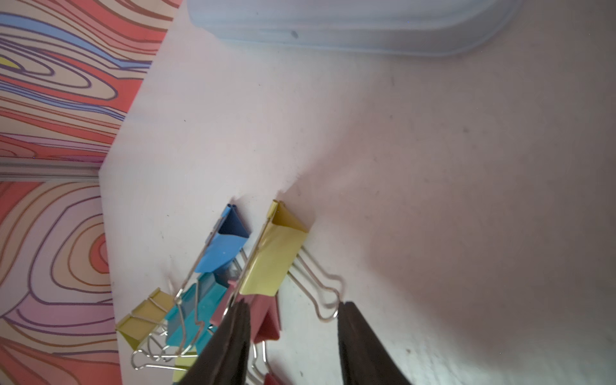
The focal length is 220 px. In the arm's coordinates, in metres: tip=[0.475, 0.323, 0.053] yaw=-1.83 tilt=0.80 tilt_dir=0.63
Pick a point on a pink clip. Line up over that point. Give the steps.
Pink clip: pixel (264, 306)
Spot straight below the gripper: (341, 286)
Error right in the image ~ -0.051 m
Error up in the image ~ -0.022 m
Image right, in the arm's axes = (cos(yaw), sin(yaw)) = (cos(-1.83), sin(-1.83)) = (-0.256, -0.967)
Image up, in the arm's axes = (-sin(yaw), cos(yaw)) = (0.967, -0.256)
Move = error right * image right + error up * image up = -0.051 * (-0.256, -0.967) + (-0.022) * (0.967, -0.256) = (-0.008, 0.055) m
Target = tip + move = (0.475, 0.323) + (-0.008, 0.055) = (0.467, 0.378) m
Distance to move = sqrt((-0.008)**2 + 0.055**2) = 0.056 m
Lined up to begin with (within 0.02 m)? 0.056 >= 0.02, so no
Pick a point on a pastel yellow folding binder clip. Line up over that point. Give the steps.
Pastel yellow folding binder clip: pixel (135, 326)
Spot straight below the gripper: (341, 286)
Error right in the image ~ -0.207 m
Error up in the image ~ -0.079 m
Image right, in the arm's axes = (cos(yaw), sin(yaw)) = (cos(-1.83), sin(-1.83)) = (-0.256, -0.967)
Image up, in the arm's axes = (-sin(yaw), cos(yaw)) = (0.967, -0.256)
Move = error right * image right + error up * image up = -0.207 * (-0.256, -0.967) + (-0.079) * (0.967, -0.256) = (-0.023, 0.220) m
Target = tip + move = (0.475, 0.323) + (-0.023, 0.220) = (0.452, 0.543) m
Distance to move = sqrt((-0.023)**2 + 0.220**2) = 0.221 m
Lined up to begin with (within 0.02 m)? 0.221 >= 0.02, so no
